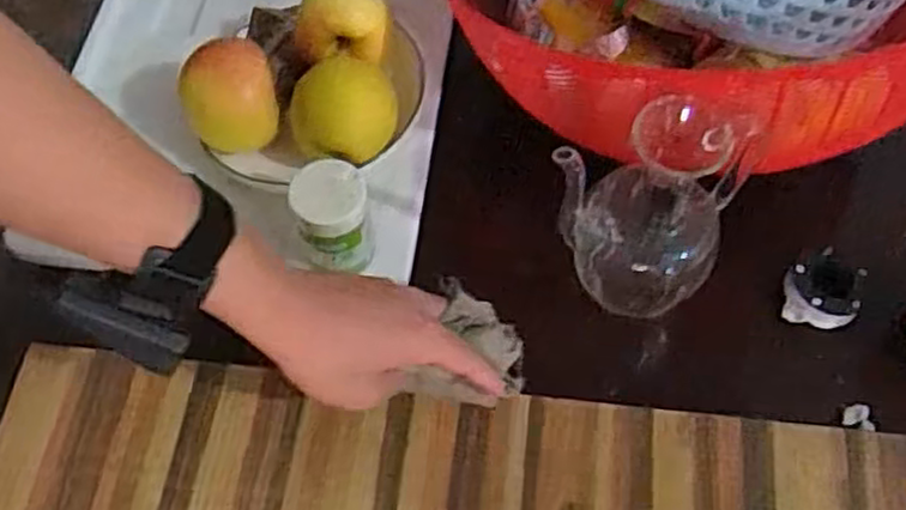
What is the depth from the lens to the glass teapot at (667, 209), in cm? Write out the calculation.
Edge pixels: (660, 96), (660, 316)
Actual size across the view ≈ 14.0 cm
Size in pixels = 316 − 96 = 220 px
Focal length ≈ 860 px
Distance from the camera = focal length × actual size ÷ size in pixels = 860 × 14.0 ÷ 220 = 54.7 cm
